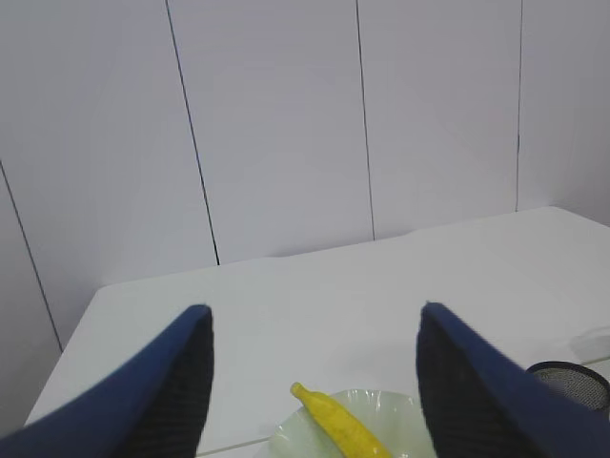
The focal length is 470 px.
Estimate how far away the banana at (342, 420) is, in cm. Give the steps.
Real span ≈ 3.5 cm
Endpoints: (328, 435), (350, 412)
Span in the image = √((350 − 328)² + (435 − 412)²) = 32 px
Distance from the camera = focal length × real span ÷ span in the image = 470 × 3.5 ÷ 32 = 51.4 cm
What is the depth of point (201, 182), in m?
1.067
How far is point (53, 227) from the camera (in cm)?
104.5
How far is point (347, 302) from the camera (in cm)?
88.9
